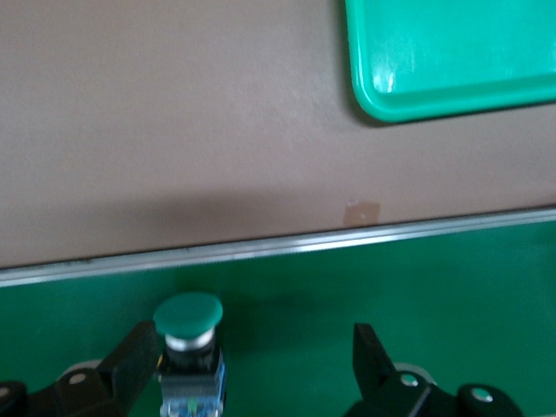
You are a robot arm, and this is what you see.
Relative to the gripper's fingertips, what are the x, y and z of the green-capped button? Camera axes x right, y down, z forward; units metres.
(-0.044, 0.002, 0.035)
